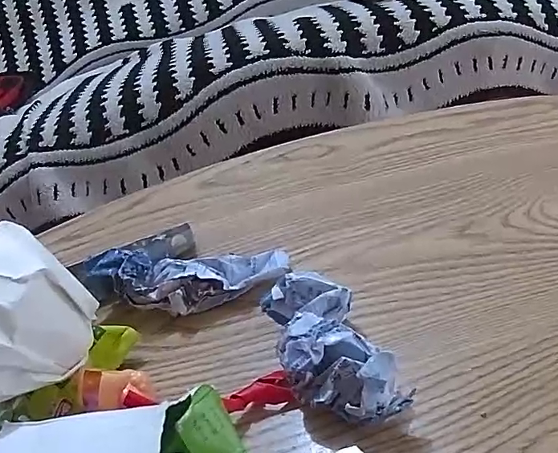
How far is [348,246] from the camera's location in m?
0.30

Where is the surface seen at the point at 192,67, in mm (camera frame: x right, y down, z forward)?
(-149, -271, 798)

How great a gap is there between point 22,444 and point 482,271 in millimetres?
238

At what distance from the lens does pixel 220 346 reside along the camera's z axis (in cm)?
25.5

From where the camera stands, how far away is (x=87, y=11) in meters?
1.15

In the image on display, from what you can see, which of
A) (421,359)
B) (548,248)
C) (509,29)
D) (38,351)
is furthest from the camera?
(509,29)

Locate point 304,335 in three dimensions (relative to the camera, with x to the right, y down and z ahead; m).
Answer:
(0.010, 0.044, 0.195)

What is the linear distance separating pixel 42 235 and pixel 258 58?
47.0 centimetres

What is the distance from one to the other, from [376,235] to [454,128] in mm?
170

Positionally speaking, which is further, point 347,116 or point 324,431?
point 347,116

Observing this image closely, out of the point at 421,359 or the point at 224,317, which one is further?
the point at 224,317

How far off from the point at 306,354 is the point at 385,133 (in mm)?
284

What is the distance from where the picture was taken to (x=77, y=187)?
31.52 inches

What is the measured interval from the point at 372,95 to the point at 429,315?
615 mm

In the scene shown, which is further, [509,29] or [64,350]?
[509,29]

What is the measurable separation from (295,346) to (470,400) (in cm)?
7.8

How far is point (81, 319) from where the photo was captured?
0.21 m

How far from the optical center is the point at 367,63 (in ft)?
2.56

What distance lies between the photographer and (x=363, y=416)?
0.595 feet

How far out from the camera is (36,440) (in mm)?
157

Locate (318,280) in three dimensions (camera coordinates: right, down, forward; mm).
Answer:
(19, 26, 239)

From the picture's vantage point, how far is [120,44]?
1.16 meters

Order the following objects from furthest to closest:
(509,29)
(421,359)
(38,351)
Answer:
(509,29) > (421,359) > (38,351)
